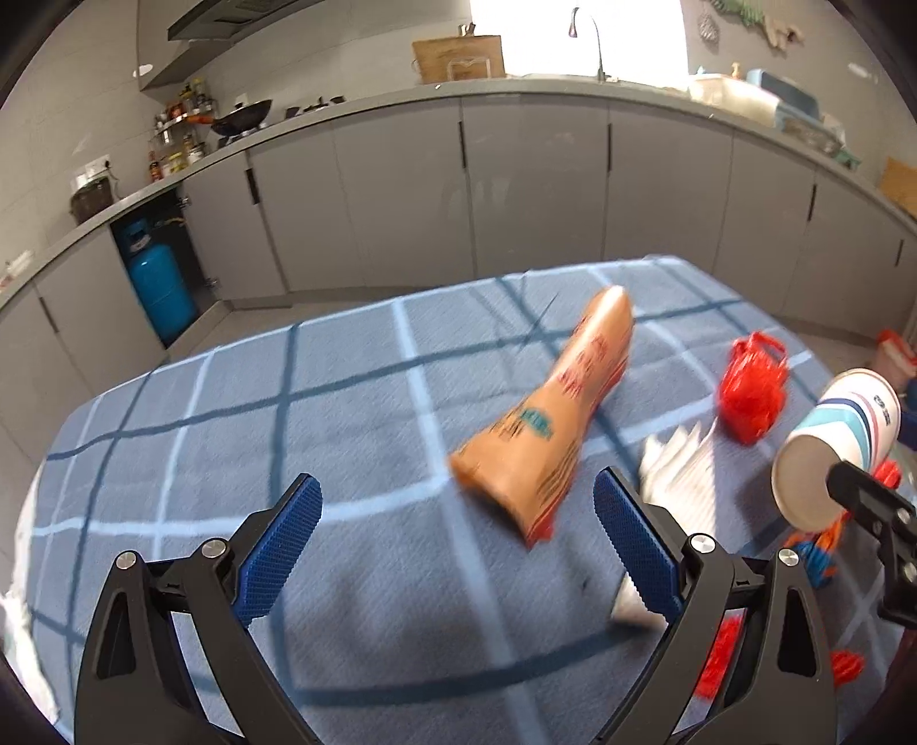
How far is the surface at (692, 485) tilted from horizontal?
Approximately 22°.
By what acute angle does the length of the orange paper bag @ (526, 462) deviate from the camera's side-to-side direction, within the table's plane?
Approximately 45°.
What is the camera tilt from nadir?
Approximately 48°.
